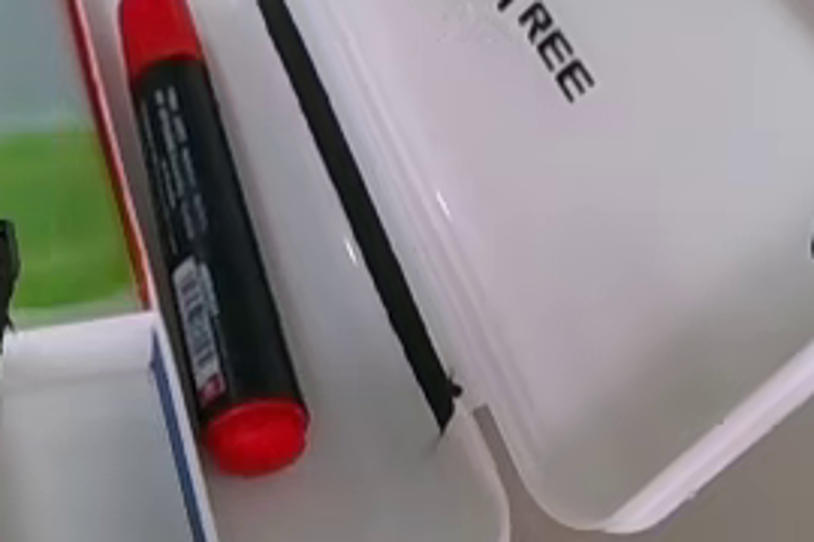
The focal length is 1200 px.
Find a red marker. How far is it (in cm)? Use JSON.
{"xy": [242, 383], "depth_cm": 19.2}
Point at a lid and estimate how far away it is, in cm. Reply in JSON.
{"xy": [604, 79], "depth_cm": 19.0}
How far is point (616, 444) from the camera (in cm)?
17.3
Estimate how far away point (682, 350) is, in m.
0.17
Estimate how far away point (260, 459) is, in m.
0.19
